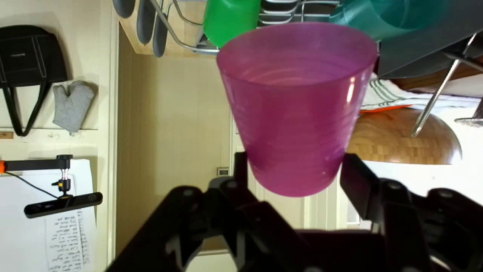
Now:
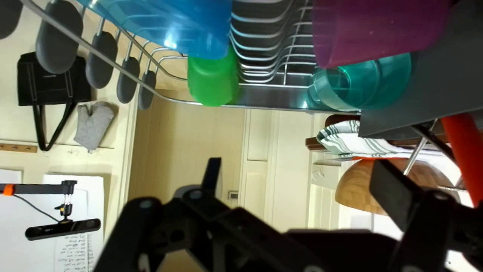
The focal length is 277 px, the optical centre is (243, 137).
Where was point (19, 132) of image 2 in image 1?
out of view
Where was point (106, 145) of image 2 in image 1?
[88, 127]
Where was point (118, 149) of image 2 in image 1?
[102, 130]
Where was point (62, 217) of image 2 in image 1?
[61, 192]
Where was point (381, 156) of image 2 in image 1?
[389, 104]
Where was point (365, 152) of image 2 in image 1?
[372, 102]
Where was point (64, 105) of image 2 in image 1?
[38, 86]
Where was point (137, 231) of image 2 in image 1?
on the gripper
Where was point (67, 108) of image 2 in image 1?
[42, 90]
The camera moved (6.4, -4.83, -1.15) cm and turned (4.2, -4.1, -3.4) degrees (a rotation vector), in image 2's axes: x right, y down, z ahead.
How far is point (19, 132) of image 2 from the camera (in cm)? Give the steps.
Match in image 1: out of view, so can't triangulate
Depth by eye ≈ 193.2 cm
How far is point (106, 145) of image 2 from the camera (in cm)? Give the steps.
Match in image 1: (88, 127)
Lens distortion: small
Without the rotation = (88, 127) rotated by (-4.2, 4.1, 3.4) degrees = (113, 139)
Parallax in x = 113 - 106 = 7 px, too small to triangulate
Depth by eye ≈ 200.5 cm
